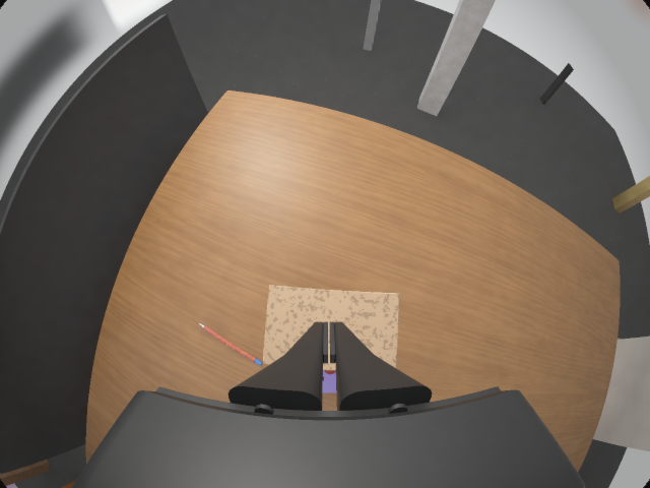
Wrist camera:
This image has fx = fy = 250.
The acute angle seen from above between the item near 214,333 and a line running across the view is 27 deg.
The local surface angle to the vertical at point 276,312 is 90 deg.
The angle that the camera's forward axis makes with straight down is 17 deg.
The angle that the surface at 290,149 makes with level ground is 0 deg.
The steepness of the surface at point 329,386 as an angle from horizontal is 0 deg.
